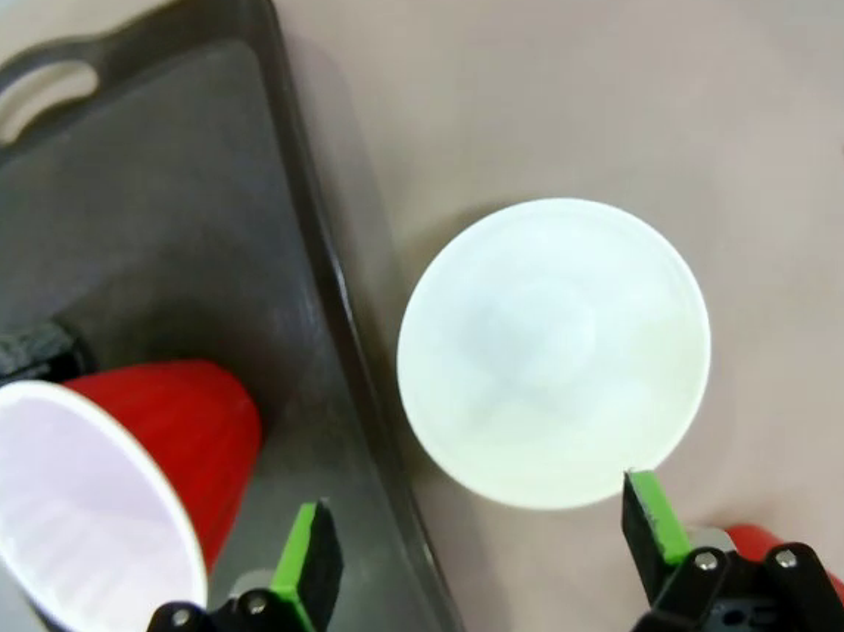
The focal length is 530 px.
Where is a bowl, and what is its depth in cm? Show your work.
Location: (554, 351)
Edges: (553, 199), (553, 510)
Size in the image = 510 − 199 = 311 px
Actual size ≈ 13.2 cm
Distance from the camera = focal length × actual size ÷ size in the image = 530 × 13.2 ÷ 311 = 22.5 cm
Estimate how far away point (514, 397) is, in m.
0.222
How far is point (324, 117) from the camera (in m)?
0.214
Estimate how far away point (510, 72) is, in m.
0.216
